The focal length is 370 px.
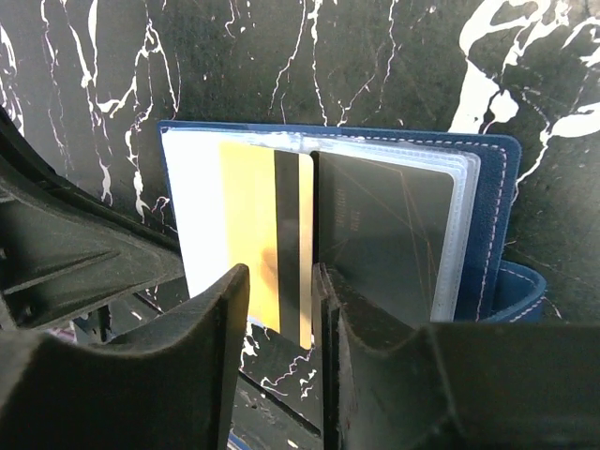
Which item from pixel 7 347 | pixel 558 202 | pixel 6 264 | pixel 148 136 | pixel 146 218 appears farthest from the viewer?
pixel 146 218

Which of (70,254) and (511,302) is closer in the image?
(511,302)

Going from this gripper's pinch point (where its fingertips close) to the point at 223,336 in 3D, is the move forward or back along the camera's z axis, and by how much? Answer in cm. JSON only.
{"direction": "back", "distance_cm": 4.5}

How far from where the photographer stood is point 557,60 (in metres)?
0.098

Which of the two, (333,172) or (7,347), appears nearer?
(7,347)

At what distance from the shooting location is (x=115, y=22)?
7.20 inches

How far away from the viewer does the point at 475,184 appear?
10.6 centimetres

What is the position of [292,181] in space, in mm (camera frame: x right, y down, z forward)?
(-3, -17, 136)

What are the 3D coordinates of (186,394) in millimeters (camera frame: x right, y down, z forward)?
(-21, 31, 68)

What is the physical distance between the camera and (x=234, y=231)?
0.164 meters

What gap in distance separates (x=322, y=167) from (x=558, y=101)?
7.1cm

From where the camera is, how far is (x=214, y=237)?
173 millimetres

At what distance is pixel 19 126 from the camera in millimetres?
277

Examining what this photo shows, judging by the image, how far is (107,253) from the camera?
0.179 meters

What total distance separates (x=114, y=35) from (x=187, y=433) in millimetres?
194

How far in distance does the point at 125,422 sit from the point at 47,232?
150mm

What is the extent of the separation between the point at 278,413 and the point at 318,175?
0.166 metres

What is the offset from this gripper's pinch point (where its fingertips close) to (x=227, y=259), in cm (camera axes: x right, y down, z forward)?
(-2.6, -0.2, 2.4)

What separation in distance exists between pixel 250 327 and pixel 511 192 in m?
0.150

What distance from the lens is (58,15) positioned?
205 millimetres

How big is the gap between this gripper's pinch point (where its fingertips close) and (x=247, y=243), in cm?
2.2

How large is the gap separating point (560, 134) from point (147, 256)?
180mm

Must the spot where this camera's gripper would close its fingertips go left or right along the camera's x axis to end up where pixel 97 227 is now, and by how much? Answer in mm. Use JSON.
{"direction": "left", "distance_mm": 88}

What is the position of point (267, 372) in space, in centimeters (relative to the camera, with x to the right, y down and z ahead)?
(-1.9, 8.4, 21.6)

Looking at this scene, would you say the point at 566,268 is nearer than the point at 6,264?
Yes

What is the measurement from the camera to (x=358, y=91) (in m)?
0.130

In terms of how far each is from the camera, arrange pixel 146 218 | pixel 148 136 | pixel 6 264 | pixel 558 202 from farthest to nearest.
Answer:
pixel 146 218, pixel 148 136, pixel 6 264, pixel 558 202
